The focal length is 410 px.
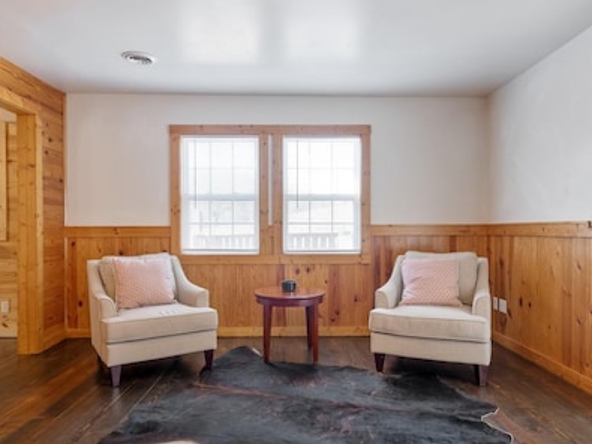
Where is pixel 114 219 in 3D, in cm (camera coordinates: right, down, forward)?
(-176, -2, 400)

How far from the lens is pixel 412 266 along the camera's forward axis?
3359 mm

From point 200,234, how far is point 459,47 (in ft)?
8.97

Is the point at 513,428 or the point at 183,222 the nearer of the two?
the point at 513,428

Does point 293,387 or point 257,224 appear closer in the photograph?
point 293,387

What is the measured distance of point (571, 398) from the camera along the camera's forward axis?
8.37ft

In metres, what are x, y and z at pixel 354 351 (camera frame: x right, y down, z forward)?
(0.49, 1.10, 3.51)

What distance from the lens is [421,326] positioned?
282 centimetres

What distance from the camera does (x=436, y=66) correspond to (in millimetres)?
3334

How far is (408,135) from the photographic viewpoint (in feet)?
13.5

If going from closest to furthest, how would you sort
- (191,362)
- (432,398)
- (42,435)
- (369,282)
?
(42,435)
(432,398)
(191,362)
(369,282)

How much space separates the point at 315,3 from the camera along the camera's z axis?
7.77ft

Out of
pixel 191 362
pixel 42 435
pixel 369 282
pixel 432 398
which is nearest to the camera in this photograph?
pixel 42 435

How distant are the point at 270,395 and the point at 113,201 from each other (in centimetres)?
251

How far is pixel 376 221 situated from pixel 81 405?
9.37ft

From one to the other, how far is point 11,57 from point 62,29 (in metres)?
0.78

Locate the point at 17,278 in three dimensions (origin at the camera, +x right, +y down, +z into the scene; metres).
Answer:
(-2.49, 0.51, 3.67)

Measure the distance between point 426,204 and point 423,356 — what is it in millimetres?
1720

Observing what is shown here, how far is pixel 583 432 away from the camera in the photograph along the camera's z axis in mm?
2112

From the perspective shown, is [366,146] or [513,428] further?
[366,146]

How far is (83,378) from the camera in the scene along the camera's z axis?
2853 millimetres

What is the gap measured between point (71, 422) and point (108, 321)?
2.29 ft

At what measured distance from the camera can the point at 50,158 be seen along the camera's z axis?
3756 mm
